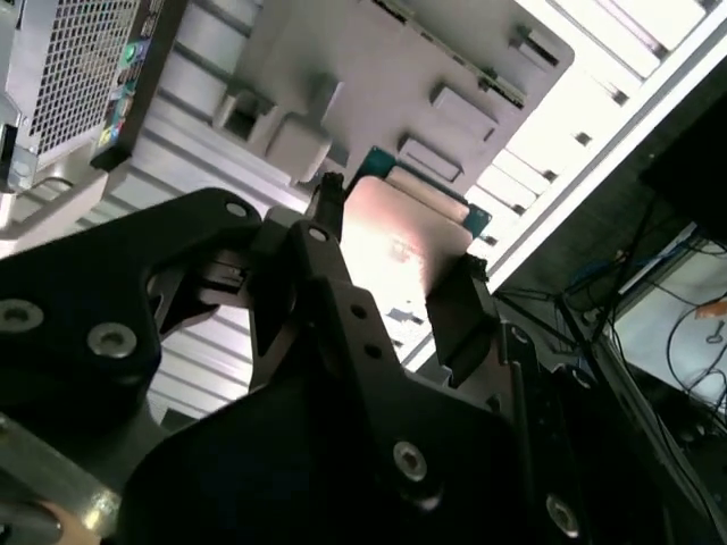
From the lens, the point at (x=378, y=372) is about 0.074 m away.
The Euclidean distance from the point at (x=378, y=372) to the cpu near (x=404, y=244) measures 0.075 m.
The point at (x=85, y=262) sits 0.073 m from the camera.
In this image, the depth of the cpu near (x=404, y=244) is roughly 0.144 m.
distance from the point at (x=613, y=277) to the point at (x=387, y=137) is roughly 1.194 m
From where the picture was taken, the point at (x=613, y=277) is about 1.321 m away.
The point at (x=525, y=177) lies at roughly 0.402 m from the camera.
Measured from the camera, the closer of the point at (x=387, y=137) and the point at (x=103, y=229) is the point at (x=103, y=229).
